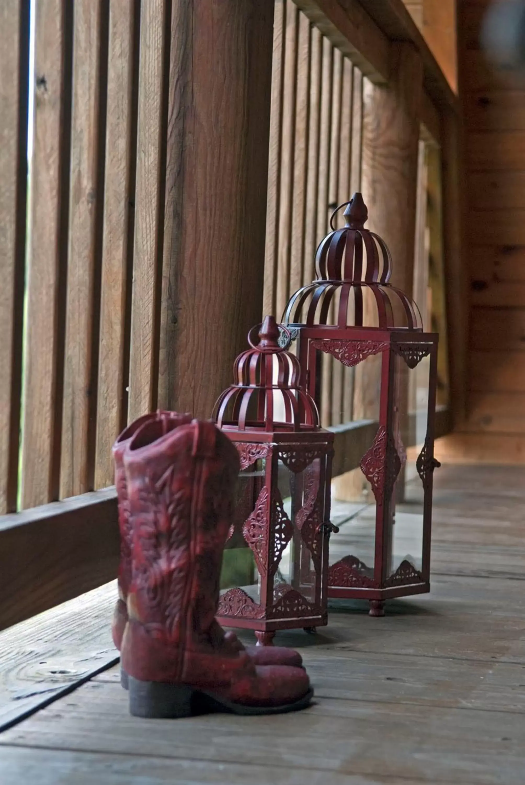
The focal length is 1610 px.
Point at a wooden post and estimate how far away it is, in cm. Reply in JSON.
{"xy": [389, 198], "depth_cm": 317.3}
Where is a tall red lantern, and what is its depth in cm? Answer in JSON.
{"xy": [399, 416], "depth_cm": 214.9}
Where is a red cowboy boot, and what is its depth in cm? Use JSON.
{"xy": [189, 585], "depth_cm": 172.1}
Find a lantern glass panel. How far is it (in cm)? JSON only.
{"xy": [409, 474], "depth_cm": 219.2}
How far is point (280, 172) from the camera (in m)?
2.73
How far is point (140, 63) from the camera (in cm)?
214.3
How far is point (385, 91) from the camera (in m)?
3.19
